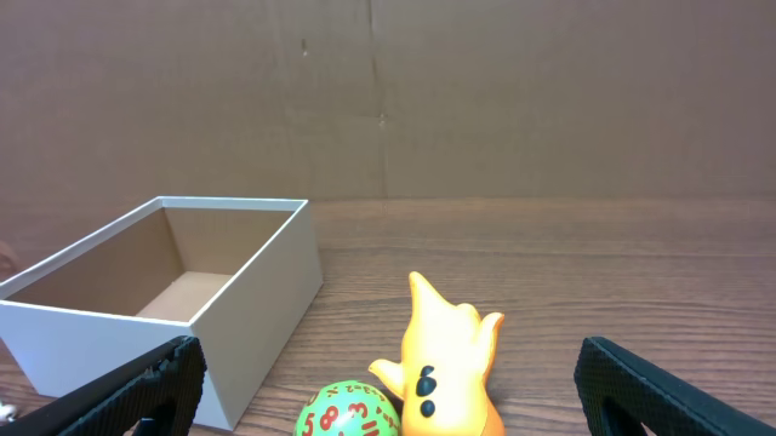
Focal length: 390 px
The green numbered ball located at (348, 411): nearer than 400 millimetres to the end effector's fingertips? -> yes
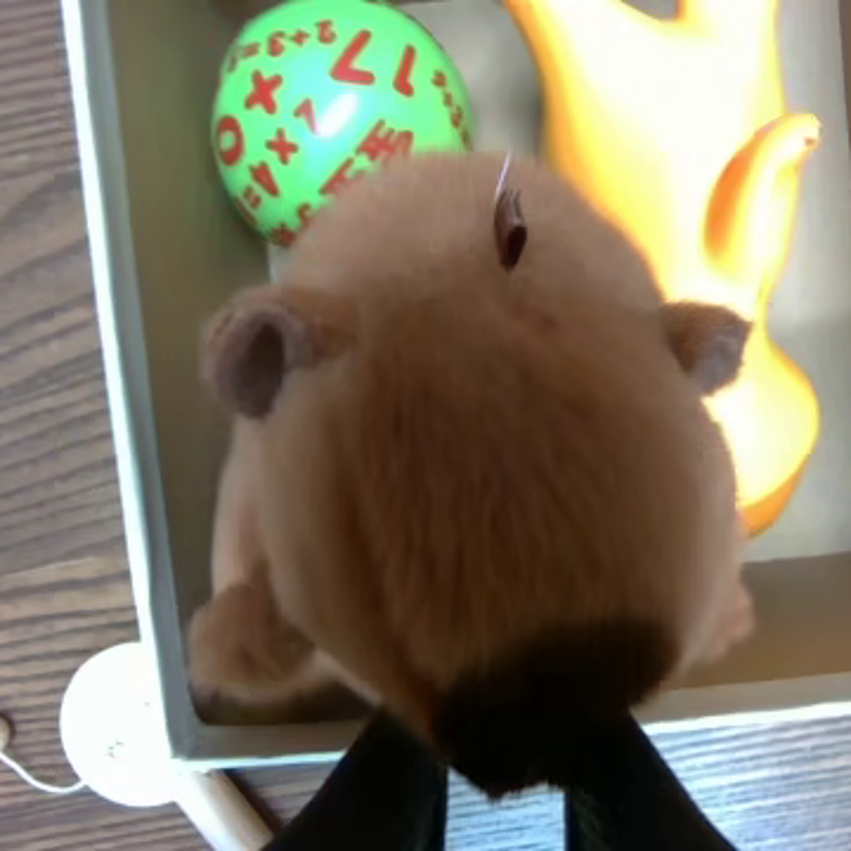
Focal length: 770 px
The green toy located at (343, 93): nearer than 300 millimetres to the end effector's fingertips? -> yes
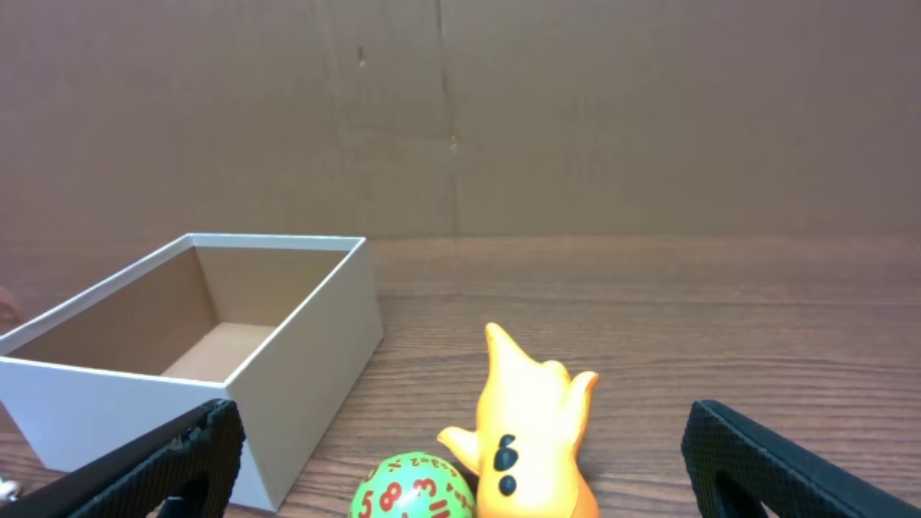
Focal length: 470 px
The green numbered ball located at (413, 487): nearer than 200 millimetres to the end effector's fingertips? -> yes
